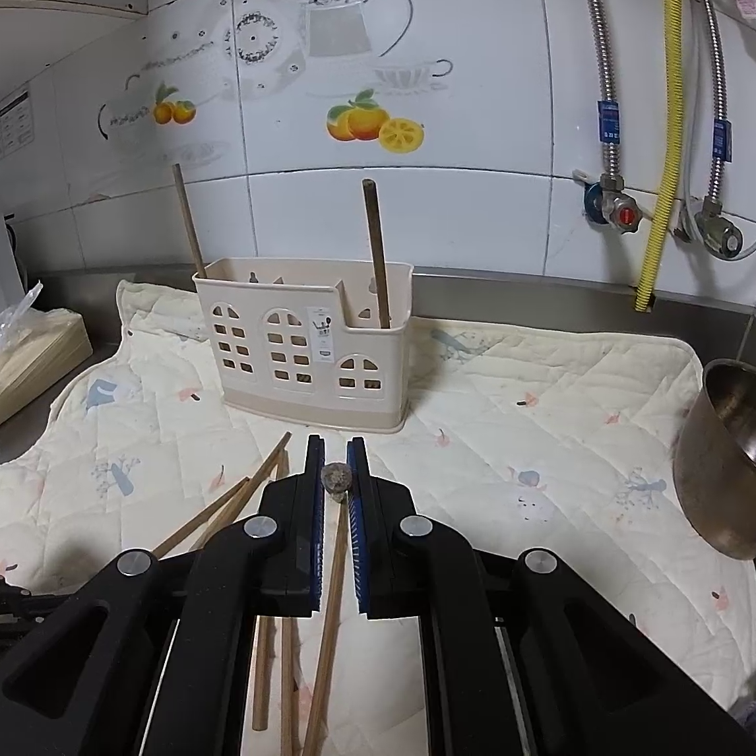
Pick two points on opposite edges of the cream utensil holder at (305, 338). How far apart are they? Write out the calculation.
True span ~ 15.5 cm
Edges: (298, 422), (304, 259)
Span in pixels = sqrt((304 - 298)**2 + (422 - 259)**2) = 163 px
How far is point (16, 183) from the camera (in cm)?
53.1
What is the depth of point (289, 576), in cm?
6.8
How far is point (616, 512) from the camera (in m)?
0.246
